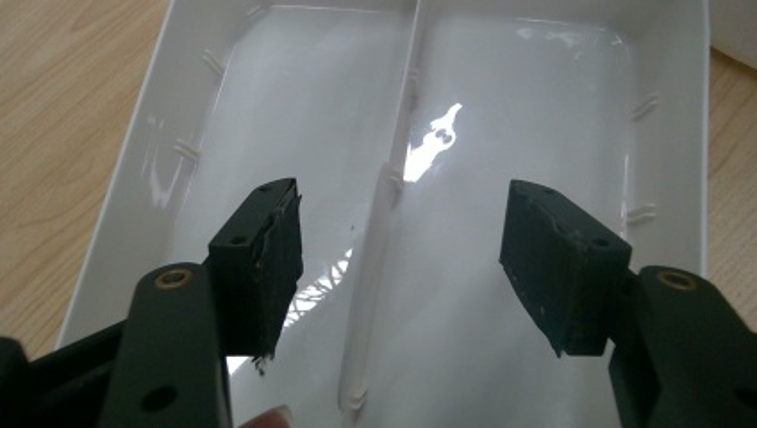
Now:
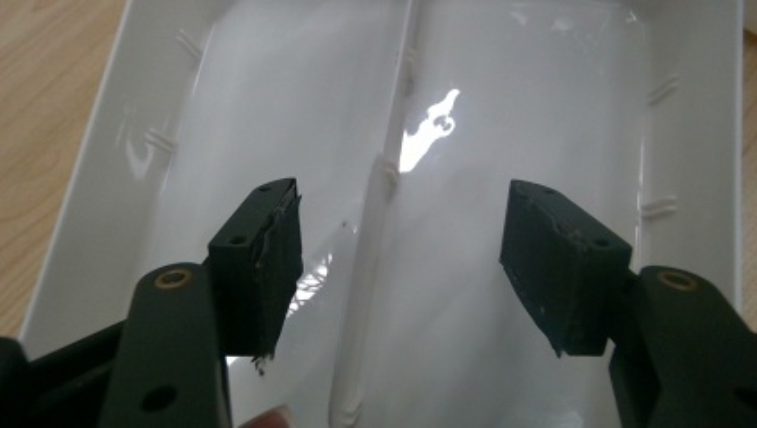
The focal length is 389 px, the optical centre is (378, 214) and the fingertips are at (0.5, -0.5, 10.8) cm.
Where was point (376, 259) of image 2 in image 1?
[381, 260]
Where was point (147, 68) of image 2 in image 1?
[176, 85]
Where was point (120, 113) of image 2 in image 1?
[152, 125]
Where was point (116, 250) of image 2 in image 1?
[144, 252]
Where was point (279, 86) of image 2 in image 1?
[294, 101]
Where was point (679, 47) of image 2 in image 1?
[658, 68]
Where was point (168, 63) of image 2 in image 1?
[194, 80]
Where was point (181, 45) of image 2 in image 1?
[206, 63]
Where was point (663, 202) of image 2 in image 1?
[644, 209]
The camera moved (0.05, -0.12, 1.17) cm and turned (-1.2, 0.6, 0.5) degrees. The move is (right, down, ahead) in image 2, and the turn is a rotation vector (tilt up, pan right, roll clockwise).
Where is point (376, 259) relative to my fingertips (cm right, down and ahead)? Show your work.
Match in image 1: (381, 260)
Lens distortion: small
Without the rotation = (381, 260) rotated by (1.2, -0.6, -0.5) degrees = (377, 252)
Parallax in y = 252 - 259 = -7 px, too small to triangulate
Estimated depth ≈ 12.7 cm
Right of the camera = (x - centre x) × depth / focal length = (376 - 378) × 12.7 / 389 = -0.1 cm
Down from the camera = (y - centre y) × depth / focal length = (259 - 214) × 12.7 / 389 = 1.5 cm
From the fingertips = (right, down, depth) - fingertips = (-0.1, 1.5, 12.7) - (0.5, -0.5, 10.8) = (-0.6, 2.0, 1.9) cm
If I closed now, would that point be between the fingertips? no
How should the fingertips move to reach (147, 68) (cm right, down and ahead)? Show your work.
Match in image 1: (176, 85)
Lens distortion: small
Without the rotation = (176, 85) rotated by (1.2, -0.6, -0.5) degrees = (168, 77)
Parallax in x = 168 - 147 = 21 px
Pixels from centre = 168 - 378 = -210 px
Depth = (focal length × move right - pixels from centre × move ahead) / parallax = (389 × 0.05 - (-210) × 1.17) / 21 = (19.45 - (-245.7)) / 21 = 265.15 / 21 = 12.6 cm
Right of the camera = (x - centre x) × depth / focal length = (147 - 378) × 12.6 / 389 = -7.5 cm
Down from the camera = (y - centre y) × depth / focal length = (68 - 214) × 12.6 / 389 = -4.7 cm
From the fingertips = (right, down, depth) - fingertips = (-7.5, -4.7, 12.6) - (0.5, -0.5, 10.8) = (-8.0, -4.2, 1.8) cm
If I closed now, would that point be between the fingertips? no
